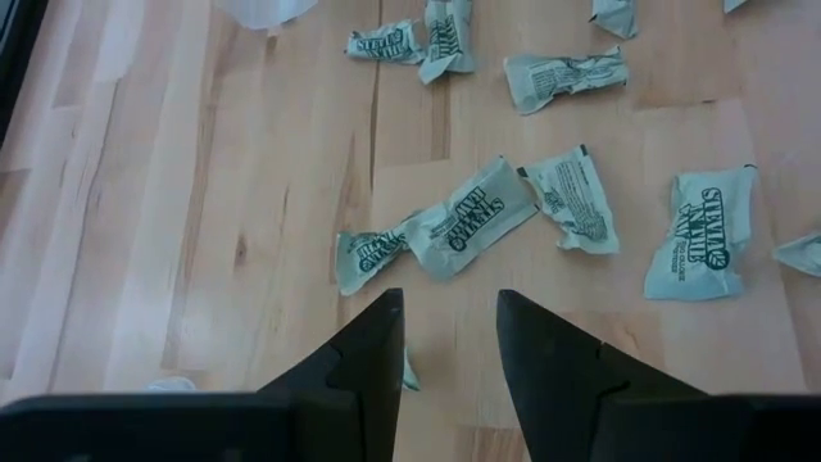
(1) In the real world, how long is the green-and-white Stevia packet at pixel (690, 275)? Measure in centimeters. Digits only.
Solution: 5.2
